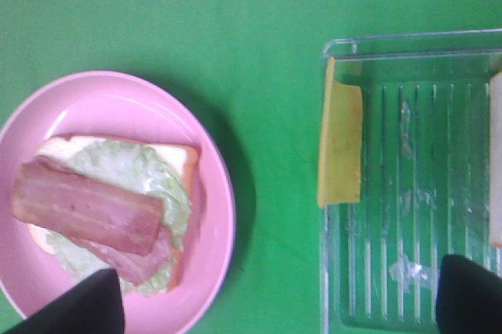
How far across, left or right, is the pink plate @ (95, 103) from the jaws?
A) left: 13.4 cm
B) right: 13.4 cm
A) left: 13.4 cm
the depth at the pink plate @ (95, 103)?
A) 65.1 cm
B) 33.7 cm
B) 33.7 cm
